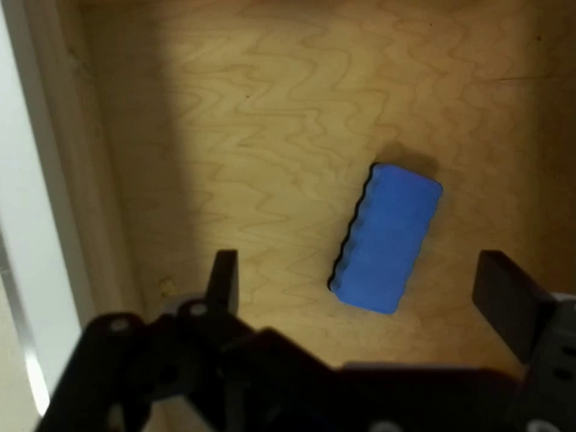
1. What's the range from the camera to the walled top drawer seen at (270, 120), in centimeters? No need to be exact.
Its depth is about 31 cm.
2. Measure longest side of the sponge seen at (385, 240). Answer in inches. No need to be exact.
It's about 4 in long.
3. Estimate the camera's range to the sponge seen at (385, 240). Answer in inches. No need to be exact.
13 in, roughly.
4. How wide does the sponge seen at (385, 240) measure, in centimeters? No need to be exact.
Somewhere near 6 cm.
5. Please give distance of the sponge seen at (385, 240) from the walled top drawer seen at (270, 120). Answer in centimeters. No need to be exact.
It's about 12 cm.
